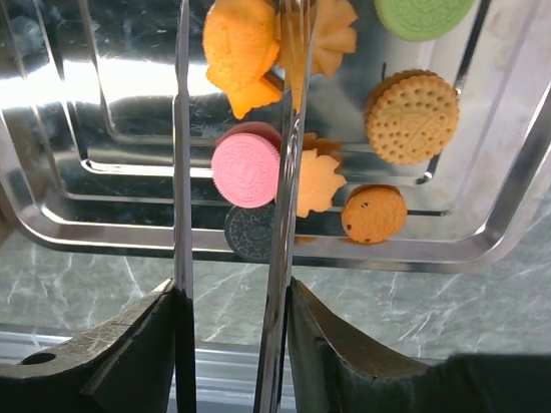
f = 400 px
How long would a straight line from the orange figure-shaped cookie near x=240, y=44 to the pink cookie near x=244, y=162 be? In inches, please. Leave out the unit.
2.6
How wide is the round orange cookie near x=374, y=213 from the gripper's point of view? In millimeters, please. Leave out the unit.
41
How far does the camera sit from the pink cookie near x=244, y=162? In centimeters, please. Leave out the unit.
23.1
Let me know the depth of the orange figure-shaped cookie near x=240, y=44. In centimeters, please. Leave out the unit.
18.8
